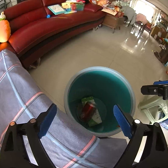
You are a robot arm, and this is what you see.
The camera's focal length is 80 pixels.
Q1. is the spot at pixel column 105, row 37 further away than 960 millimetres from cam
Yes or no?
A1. Yes

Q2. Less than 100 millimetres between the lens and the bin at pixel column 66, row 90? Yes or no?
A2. No

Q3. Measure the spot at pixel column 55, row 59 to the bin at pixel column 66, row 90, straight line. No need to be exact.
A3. 763 millimetres

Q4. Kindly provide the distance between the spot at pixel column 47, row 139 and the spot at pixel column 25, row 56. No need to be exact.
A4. 722 millimetres

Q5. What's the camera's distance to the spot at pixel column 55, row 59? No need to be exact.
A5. 866 millimetres

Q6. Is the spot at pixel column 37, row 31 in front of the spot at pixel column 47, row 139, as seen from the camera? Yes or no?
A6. No

